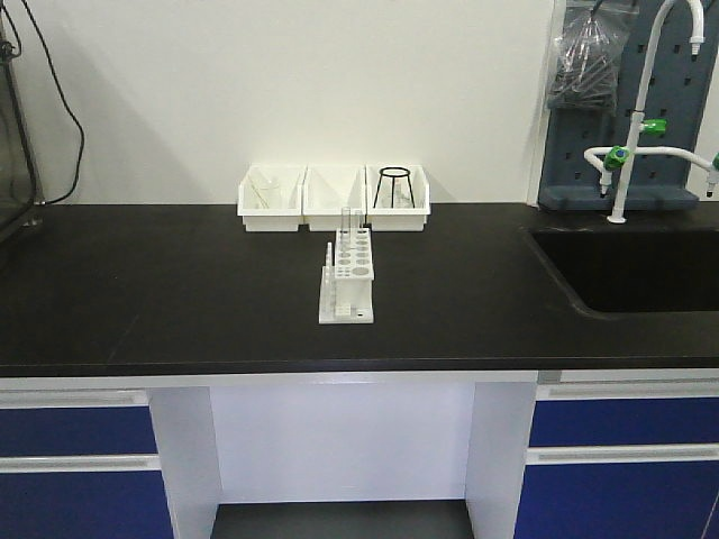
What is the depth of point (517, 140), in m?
1.497
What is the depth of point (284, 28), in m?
1.386
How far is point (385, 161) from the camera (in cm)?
151.3
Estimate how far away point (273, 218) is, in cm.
134.9
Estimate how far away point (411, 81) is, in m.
1.433
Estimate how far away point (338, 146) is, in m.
1.503
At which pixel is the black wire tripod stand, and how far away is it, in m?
(391, 172), 1.512 m
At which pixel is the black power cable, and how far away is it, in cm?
(35, 25), 135.1 cm
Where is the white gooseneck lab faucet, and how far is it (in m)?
(618, 158), 1.179 m
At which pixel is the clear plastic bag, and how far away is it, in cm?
(590, 43), 138.1 cm
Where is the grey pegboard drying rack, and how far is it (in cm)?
(679, 82), 140.7 cm
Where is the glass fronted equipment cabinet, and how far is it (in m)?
(18, 195), 1.534 m
